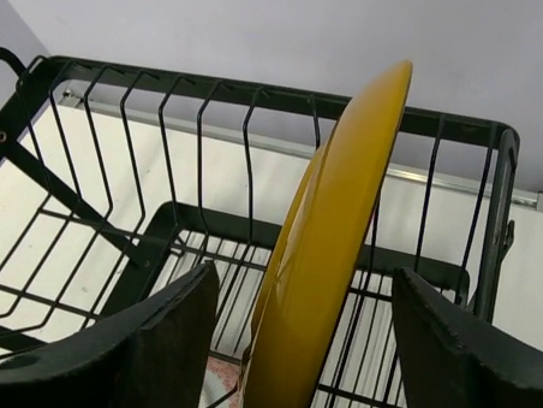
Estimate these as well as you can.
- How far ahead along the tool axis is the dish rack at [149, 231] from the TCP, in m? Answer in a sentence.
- The remaining forward travel before the fingers are even with the dish rack at [149, 231] is 0.183 m.
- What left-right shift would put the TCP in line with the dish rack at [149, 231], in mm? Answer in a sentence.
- In the left-right direction, the dish rack at [149, 231] is displaced from the claw by 156 mm left.
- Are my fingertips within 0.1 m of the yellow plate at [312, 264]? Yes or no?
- yes
